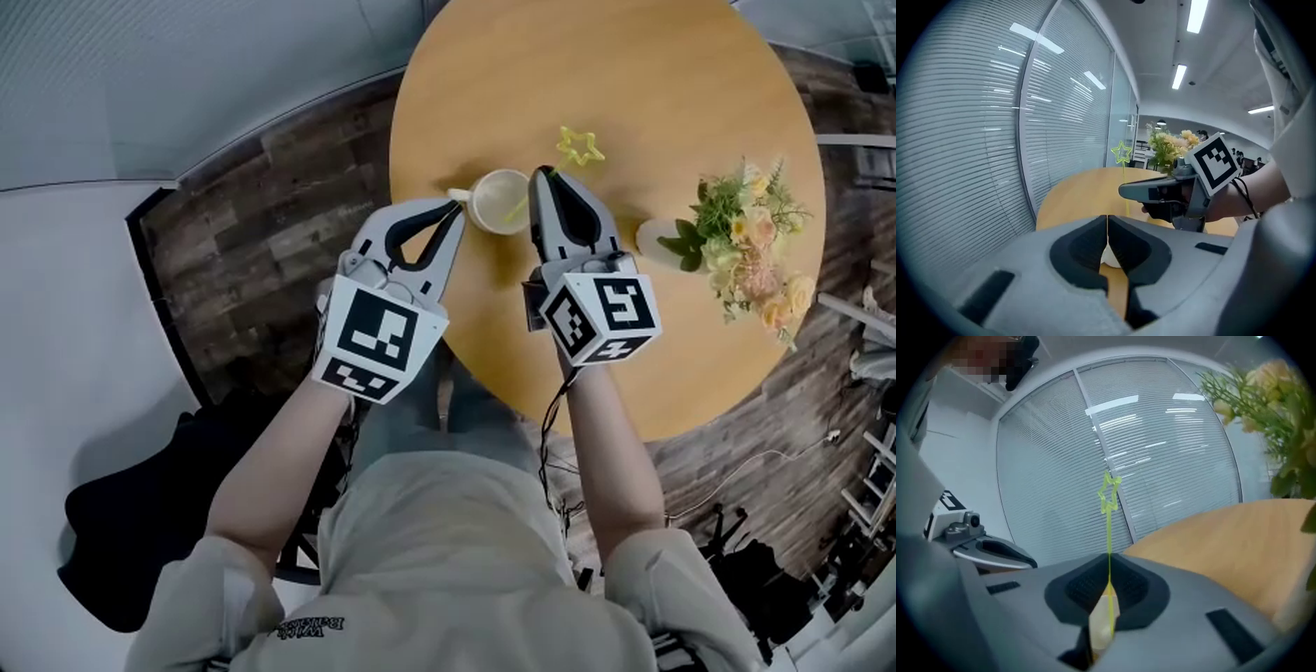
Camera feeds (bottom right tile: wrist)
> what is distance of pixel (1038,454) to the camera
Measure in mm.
about 655 mm
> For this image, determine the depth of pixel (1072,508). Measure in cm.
about 67.6 cm
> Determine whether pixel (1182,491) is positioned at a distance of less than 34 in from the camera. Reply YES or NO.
YES
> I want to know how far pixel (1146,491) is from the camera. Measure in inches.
about 23.7 in
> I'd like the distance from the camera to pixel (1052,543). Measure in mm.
about 722 mm
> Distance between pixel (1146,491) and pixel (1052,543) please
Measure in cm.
about 79.2 cm
